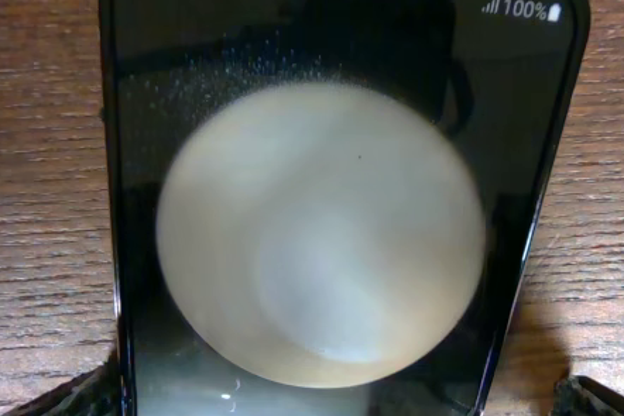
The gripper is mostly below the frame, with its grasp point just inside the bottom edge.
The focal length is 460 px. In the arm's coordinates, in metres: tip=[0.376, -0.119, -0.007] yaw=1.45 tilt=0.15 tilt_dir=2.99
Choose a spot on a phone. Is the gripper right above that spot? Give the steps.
Phone: at (465, 45)
Spot straight below the gripper: (346, 396)
Error right in the image ≈ 0.019 m
Error up in the image ≈ 0.068 m
Image right, in the arm's axes = (cos(yaw), sin(yaw)) = (cos(1.45), sin(1.45)) = (0.121, 0.993)
Image up, in the arm's axes = (-sin(yaw), cos(yaw)) = (-0.993, 0.121)
Move = error right * image right + error up * image up = 0.019 * (0.121, 0.993) + 0.068 * (-0.993, 0.121) = (-0.065, 0.027) m
Target = tip + move = (0.376, -0.119) + (-0.065, 0.027) = (0.311, -0.092) m
Distance to move = sqrt((-0.065)^2 + 0.027^2) = 0.070 m
Lined up (within 0.02 m)? 0.070 >= 0.02, so no
